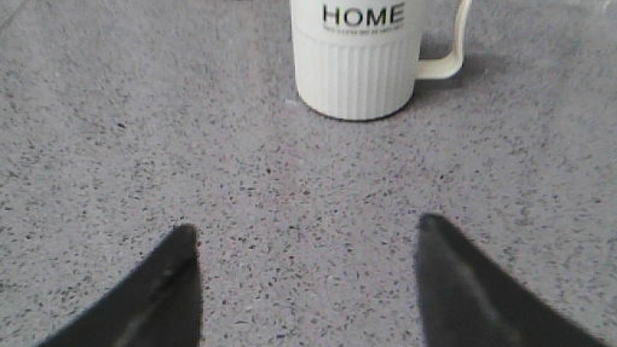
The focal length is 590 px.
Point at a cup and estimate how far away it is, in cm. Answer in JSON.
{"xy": [352, 21], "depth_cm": 31.6}
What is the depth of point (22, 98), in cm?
38.5
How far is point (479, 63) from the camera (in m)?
0.411
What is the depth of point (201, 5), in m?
0.485
